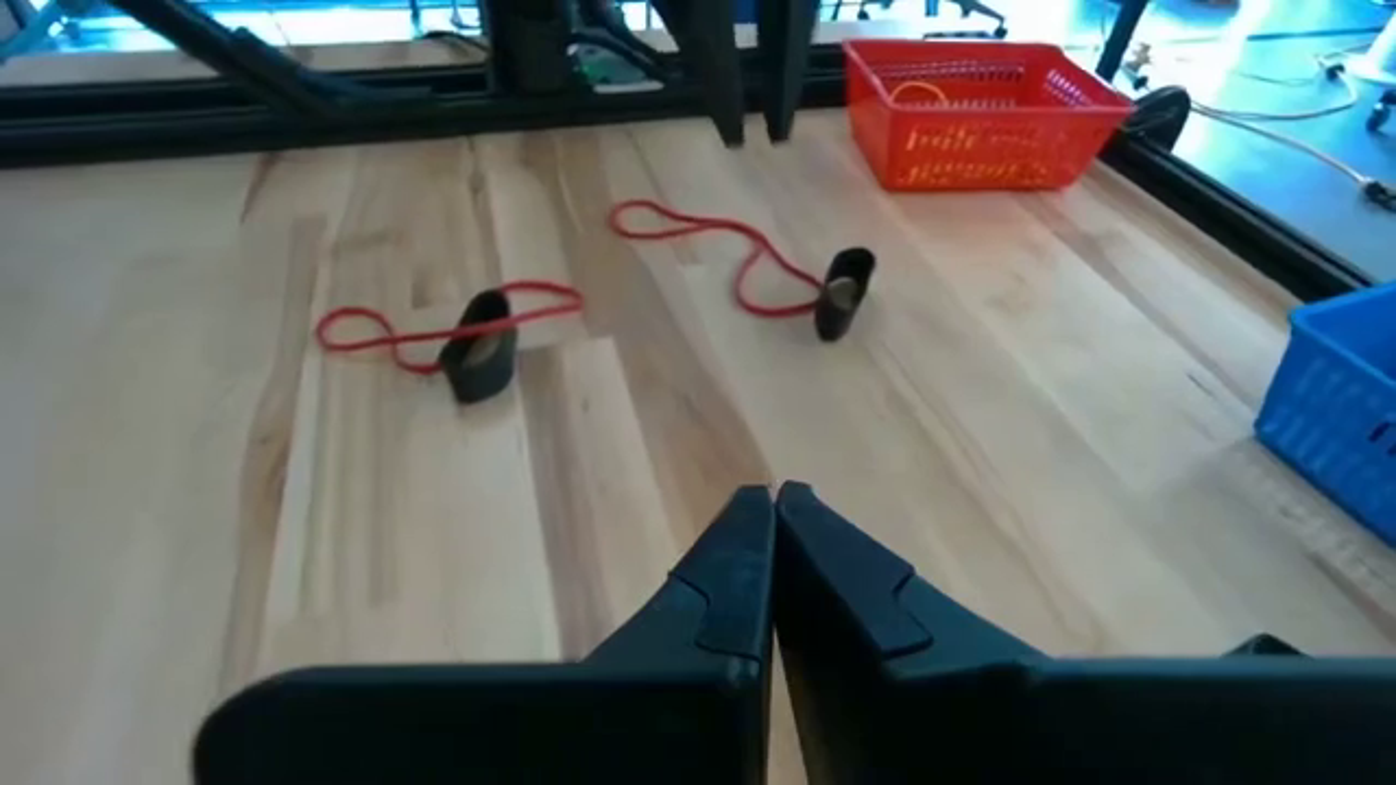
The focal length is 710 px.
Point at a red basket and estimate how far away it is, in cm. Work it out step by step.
Position in the image: (1000, 118)
Opposite edges: (849, 114), (1128, 114)
Size in the image = 1128 - 849 = 279 px
True size: about 16.2 cm
Depth = focal length * true size / size in the image = 710 * 16.2 / 279 = 41.2 cm
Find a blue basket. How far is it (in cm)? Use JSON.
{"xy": [1325, 426], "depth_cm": 26.9}
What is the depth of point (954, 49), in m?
0.48
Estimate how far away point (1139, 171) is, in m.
0.46
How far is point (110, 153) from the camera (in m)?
0.41
